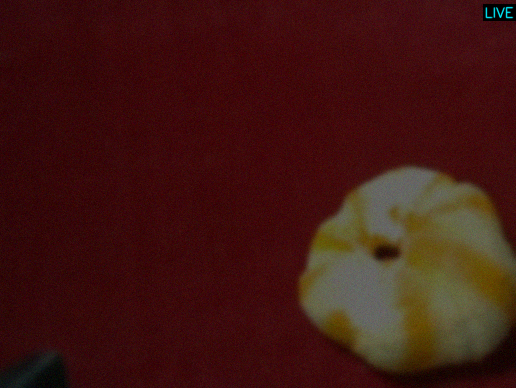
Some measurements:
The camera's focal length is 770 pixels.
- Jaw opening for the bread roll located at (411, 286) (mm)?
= 109
